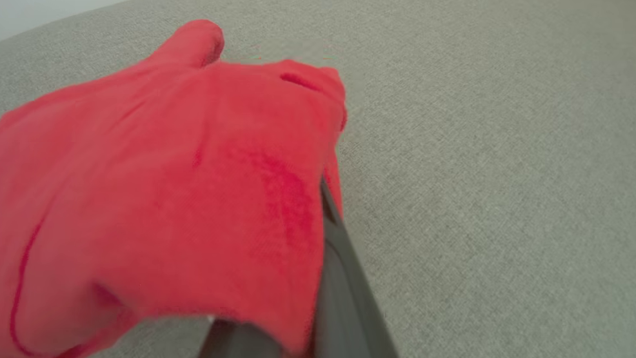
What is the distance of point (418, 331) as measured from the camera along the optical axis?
0.525 ft

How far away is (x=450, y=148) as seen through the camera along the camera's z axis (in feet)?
0.74

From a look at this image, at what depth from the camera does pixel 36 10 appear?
0.32 metres

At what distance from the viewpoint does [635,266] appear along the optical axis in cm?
20.8

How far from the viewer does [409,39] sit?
0.934ft
